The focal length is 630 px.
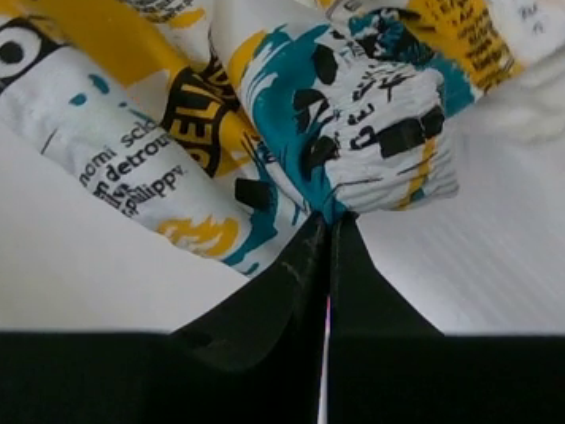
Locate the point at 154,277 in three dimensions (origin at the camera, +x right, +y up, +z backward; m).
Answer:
(-0.059, -0.030, -0.310)

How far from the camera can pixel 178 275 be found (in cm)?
30.7

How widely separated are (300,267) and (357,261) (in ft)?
0.033

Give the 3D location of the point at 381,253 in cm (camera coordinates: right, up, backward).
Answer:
(4.6, -1.9, -28.3)

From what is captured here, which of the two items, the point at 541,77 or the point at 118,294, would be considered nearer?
the point at 541,77

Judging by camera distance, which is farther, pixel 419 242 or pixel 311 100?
pixel 419 242

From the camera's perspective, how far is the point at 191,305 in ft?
1.021

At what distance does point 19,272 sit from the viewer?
0.324 metres

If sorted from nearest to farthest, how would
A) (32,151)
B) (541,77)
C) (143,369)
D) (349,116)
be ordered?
(143,369)
(349,116)
(541,77)
(32,151)

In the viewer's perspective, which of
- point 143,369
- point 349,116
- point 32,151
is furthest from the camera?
point 32,151

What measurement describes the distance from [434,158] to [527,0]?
11.8cm

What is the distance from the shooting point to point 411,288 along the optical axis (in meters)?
0.285

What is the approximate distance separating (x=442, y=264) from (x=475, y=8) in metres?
0.115

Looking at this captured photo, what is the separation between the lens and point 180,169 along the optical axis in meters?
0.160

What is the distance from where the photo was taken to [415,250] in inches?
10.98

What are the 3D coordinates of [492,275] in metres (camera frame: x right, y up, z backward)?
(0.095, -0.029, -0.275)

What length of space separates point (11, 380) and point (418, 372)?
2.1 centimetres

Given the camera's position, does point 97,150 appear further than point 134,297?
No

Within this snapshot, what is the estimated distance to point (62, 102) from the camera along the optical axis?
0.158 meters

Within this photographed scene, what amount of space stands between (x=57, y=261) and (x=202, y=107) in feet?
0.547

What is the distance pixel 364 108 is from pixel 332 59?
0.061ft

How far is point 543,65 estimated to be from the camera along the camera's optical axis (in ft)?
0.784

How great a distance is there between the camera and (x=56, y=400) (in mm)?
35
